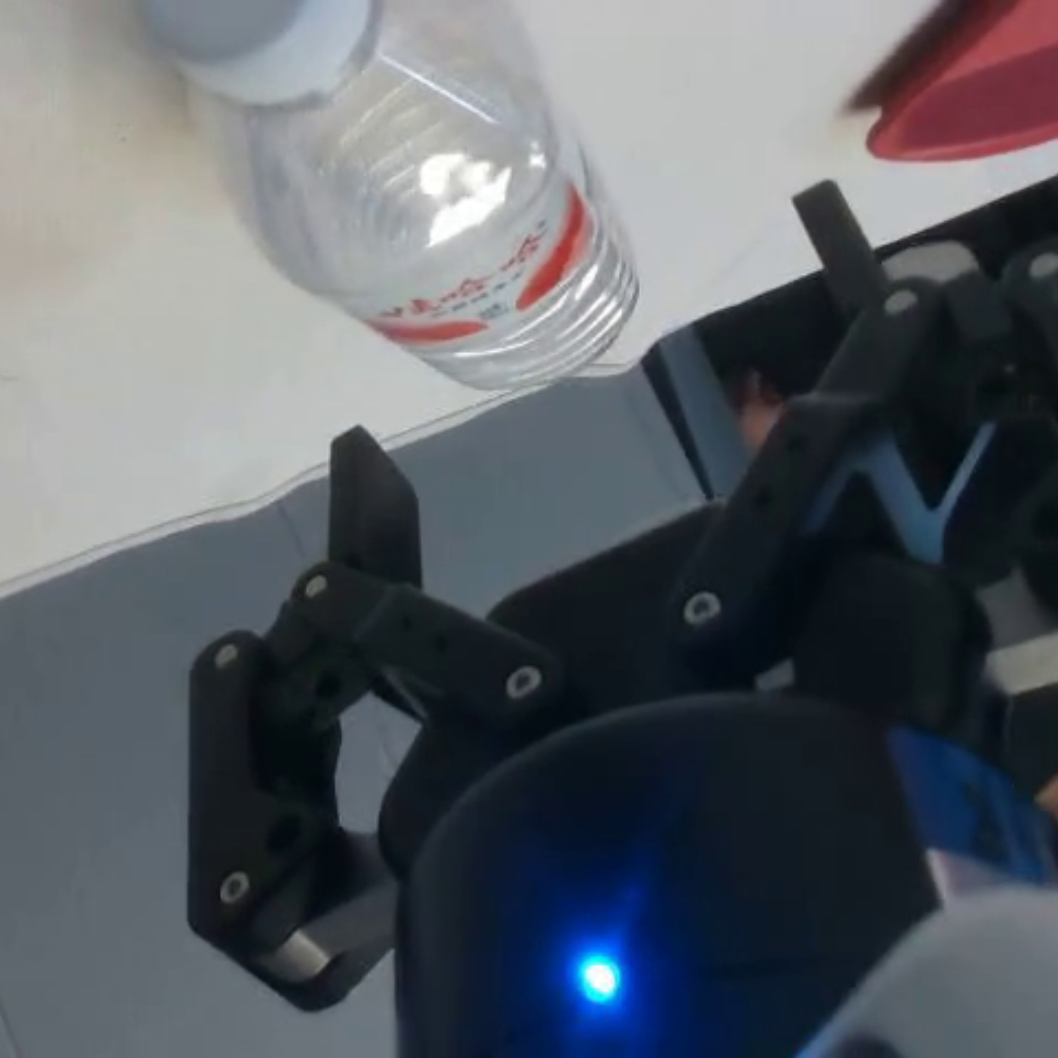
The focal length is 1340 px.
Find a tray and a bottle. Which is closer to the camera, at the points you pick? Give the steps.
Tray: pixel (1010, 91), depth ~ 50.8 cm
Bottle: pixel (426, 210), depth ~ 22.9 cm
Depths: 22.9 < 50.8
Closer: bottle
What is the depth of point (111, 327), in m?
0.37
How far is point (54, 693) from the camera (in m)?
1.17
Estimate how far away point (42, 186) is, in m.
0.28
